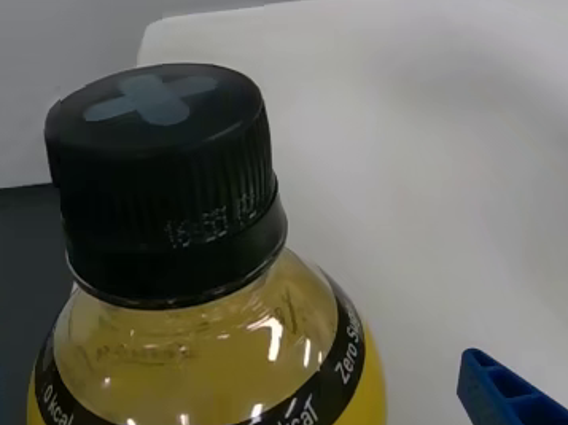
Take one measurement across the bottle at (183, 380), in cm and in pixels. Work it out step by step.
Real size ~ 5.6 cm
Edge pixels: (34, 380), (382, 380)
Apparent size = 382 - 34 = 348 px
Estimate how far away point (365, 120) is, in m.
0.522
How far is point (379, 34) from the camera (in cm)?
69.5
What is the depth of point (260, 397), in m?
0.086
